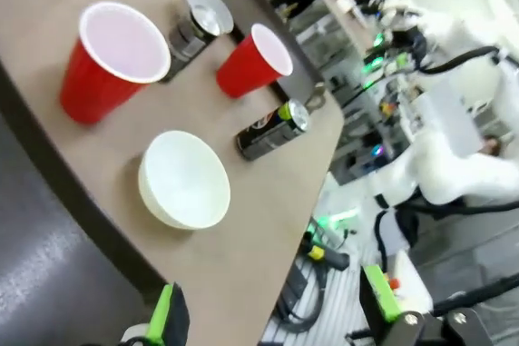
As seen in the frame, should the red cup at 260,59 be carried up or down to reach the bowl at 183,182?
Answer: down
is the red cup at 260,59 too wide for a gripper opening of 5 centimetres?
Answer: yes
